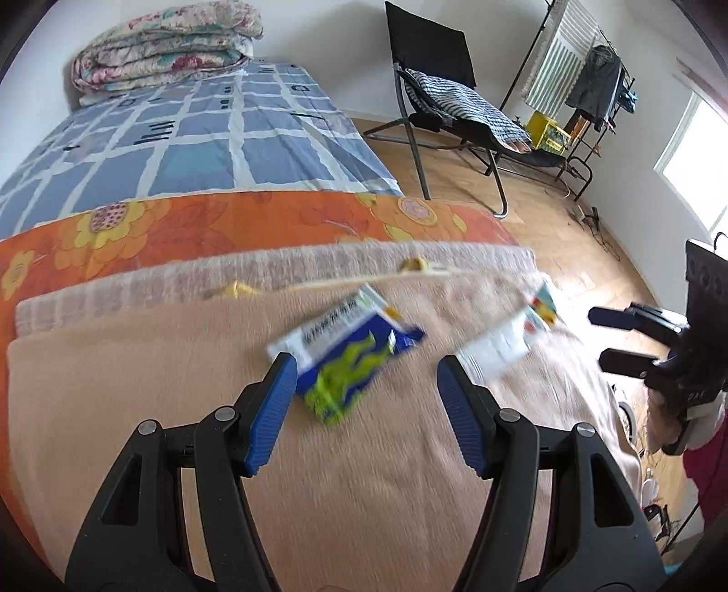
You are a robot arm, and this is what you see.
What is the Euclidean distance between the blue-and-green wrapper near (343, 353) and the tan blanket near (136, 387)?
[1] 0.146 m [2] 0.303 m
1
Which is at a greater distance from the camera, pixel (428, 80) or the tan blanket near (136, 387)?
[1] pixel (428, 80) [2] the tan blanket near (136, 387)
1
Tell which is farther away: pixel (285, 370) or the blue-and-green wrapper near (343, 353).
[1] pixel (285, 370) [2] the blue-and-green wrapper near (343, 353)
2
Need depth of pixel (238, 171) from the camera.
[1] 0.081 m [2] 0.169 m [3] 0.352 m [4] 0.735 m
3
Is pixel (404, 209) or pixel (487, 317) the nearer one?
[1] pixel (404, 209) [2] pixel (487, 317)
2
